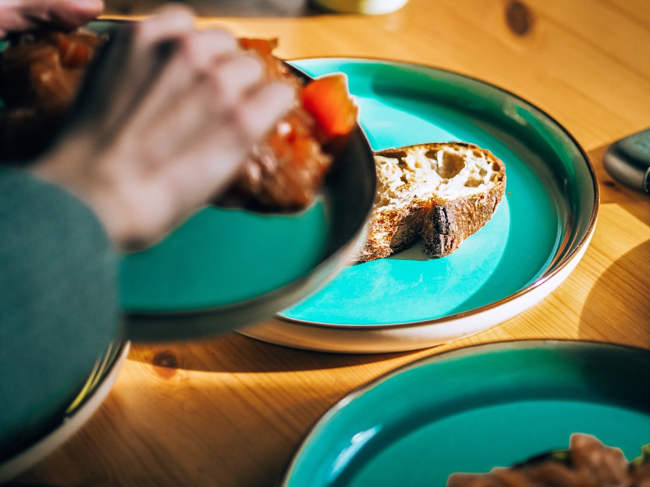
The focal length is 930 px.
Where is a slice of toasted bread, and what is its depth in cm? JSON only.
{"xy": [431, 196], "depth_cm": 54.7}
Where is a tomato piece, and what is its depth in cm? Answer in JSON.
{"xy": [331, 104], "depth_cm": 36.8}
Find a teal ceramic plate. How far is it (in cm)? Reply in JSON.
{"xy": [482, 258], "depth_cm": 52.9}
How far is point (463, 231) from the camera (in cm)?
53.7
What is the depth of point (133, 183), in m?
0.314
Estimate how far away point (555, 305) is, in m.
0.501
